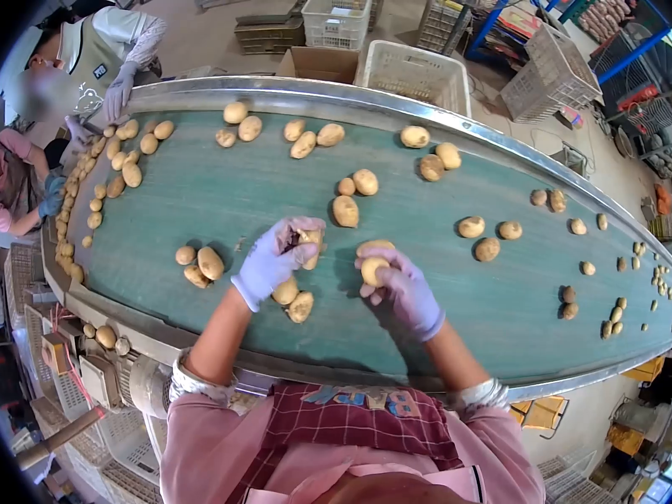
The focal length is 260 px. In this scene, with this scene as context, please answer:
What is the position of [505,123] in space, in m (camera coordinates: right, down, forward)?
(1.365, -1.063, 1.599)

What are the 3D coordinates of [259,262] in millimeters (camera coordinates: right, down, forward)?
(-99, 14, 328)

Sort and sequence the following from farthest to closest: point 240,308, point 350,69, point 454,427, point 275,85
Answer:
point 350,69
point 275,85
point 240,308
point 454,427

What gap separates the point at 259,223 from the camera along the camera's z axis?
460 millimetres

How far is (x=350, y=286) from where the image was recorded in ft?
1.508

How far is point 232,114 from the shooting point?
436 millimetres

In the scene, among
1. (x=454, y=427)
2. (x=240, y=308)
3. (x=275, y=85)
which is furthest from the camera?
(x=275, y=85)

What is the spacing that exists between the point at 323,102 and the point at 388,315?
425 millimetres

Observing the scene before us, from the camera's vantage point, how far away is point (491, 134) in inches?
17.44

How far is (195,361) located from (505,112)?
2434mm

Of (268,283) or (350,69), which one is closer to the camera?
(268,283)

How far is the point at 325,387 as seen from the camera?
0.316m

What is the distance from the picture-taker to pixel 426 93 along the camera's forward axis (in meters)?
0.946

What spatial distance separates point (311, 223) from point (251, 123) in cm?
26.6

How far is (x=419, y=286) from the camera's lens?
36.1 cm

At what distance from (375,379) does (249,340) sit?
0.242m

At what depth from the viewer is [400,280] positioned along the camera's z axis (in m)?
0.354

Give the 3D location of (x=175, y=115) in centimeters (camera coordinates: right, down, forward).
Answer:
(-39.3, -32.4, 47.4)

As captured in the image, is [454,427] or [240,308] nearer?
[454,427]

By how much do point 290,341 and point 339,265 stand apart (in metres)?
0.166

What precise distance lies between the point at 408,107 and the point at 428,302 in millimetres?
370

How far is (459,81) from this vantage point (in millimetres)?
730
